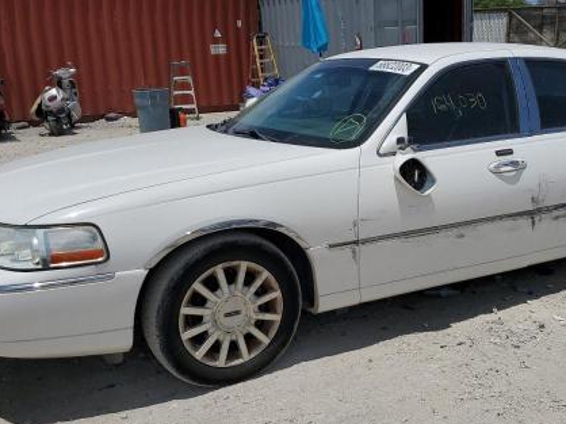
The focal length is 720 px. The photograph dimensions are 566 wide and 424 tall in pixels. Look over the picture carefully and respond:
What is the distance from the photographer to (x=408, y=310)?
167 inches

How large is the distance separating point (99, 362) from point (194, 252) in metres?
1.00

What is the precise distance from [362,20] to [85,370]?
10.6 metres

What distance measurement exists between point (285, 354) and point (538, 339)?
1366 millimetres

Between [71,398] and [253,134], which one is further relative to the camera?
[253,134]

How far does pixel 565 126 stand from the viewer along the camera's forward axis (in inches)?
165

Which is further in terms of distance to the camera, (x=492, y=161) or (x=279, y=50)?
(x=279, y=50)

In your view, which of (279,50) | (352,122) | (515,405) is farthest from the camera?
(279,50)

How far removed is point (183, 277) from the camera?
320 cm

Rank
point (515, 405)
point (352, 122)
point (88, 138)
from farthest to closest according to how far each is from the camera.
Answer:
point (88, 138) → point (352, 122) → point (515, 405)

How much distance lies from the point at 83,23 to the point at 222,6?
2.94 meters

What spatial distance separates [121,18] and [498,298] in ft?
38.7

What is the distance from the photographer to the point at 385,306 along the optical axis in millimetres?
4314

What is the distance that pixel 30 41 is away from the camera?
1379 cm

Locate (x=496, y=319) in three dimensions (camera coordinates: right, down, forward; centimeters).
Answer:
(123, 62, 406)

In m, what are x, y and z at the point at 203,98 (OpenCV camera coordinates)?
(-1.66, -2.41, 15.58)

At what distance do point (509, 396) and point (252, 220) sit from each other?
1429 mm

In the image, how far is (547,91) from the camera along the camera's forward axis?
4.20 meters

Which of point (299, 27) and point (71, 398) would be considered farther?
point (299, 27)

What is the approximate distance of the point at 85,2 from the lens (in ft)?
46.1

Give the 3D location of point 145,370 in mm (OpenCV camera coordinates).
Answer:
(-689, 799, 3675)

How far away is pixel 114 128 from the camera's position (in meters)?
14.0

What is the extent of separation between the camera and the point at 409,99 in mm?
3741
